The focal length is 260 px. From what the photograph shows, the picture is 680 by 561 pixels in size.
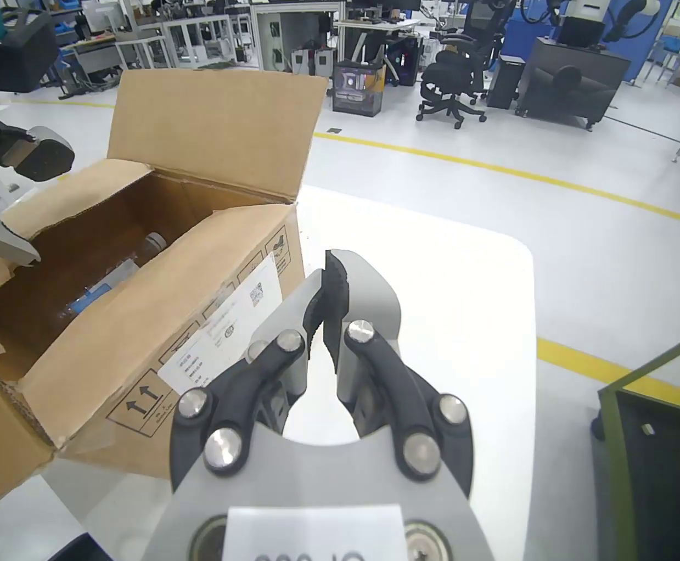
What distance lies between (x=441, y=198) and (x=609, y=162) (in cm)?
171.4

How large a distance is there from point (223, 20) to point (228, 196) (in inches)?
225.76

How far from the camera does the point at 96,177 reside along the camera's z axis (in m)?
0.281

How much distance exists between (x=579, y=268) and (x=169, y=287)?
1699 millimetres

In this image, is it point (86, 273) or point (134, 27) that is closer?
point (86, 273)

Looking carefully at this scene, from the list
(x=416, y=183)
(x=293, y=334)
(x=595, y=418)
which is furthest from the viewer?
(x=416, y=183)

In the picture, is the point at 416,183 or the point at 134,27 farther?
the point at 134,27

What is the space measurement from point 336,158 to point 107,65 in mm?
4708

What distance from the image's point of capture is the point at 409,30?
9.704 ft

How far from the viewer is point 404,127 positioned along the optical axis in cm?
237.4

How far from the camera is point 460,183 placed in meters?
1.766

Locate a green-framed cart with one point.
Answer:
(644, 430)

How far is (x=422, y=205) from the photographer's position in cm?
159.7

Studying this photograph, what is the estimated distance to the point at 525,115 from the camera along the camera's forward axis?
2.619 metres

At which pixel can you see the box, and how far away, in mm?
(150, 276), 207 mm

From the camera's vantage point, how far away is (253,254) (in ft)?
0.702

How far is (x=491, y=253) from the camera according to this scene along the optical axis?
1.425 ft

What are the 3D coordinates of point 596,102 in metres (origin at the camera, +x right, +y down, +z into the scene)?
(2.427, -1.671, 2.263)

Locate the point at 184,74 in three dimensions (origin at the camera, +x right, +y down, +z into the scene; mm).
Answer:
(-176, -232, 270)
